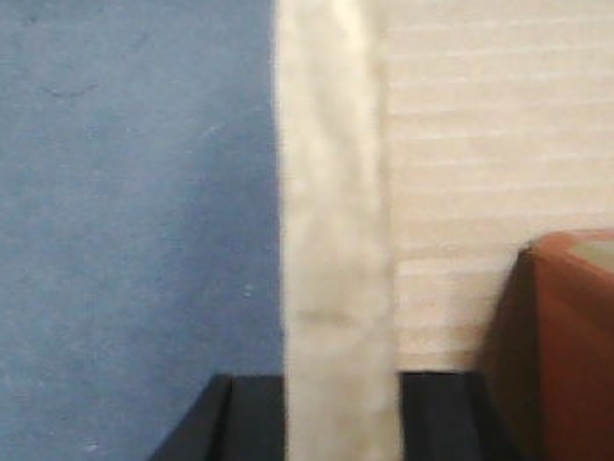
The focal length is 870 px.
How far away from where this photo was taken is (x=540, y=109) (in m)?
0.25

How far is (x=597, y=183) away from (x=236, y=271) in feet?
1.17

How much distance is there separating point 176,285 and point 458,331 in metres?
0.35

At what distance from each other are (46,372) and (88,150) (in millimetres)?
186

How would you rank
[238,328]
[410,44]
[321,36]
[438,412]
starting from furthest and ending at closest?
[238,328] → [410,44] → [438,412] → [321,36]

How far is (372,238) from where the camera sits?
0.07 metres

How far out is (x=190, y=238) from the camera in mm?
599

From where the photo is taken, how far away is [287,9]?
0.234ft

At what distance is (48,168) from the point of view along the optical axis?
0.64 meters

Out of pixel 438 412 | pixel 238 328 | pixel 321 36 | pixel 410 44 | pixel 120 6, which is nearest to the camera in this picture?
pixel 321 36

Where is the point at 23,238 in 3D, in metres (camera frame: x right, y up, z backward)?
(-0.192, -0.005, -0.598)

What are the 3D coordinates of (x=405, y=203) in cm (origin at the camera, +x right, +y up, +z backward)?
(2.8, 0.8, -24.3)

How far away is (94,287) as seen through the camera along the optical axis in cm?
57.3

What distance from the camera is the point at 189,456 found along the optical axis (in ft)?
0.30

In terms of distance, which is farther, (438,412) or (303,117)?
(438,412)

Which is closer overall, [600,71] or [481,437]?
[481,437]

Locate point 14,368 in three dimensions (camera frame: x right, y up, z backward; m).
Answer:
(-0.175, -0.082, -0.534)

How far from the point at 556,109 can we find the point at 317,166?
19.0cm

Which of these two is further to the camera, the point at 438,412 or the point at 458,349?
the point at 458,349

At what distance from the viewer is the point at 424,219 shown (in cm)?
24.4

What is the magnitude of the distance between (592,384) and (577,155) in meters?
0.08

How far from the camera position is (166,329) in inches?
21.73

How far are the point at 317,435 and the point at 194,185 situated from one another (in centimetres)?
56.4
